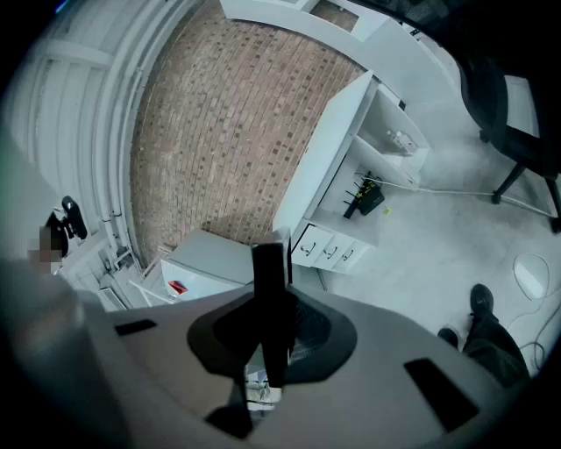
From the viewpoint of this photo, point x=174, y=155 is 1011 mm away.
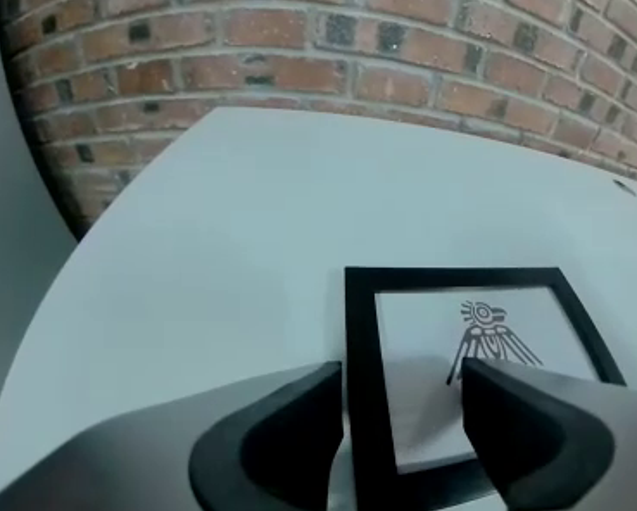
From the viewpoint of this photo, point x=546, y=387 is 59 mm away.
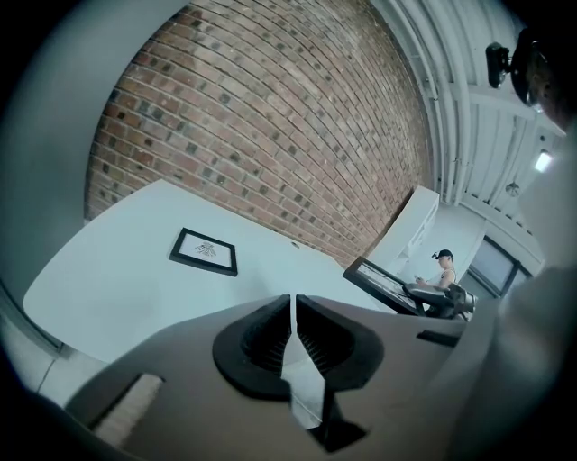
From the viewpoint of this photo, point x=394, y=166 is 946 mm away.
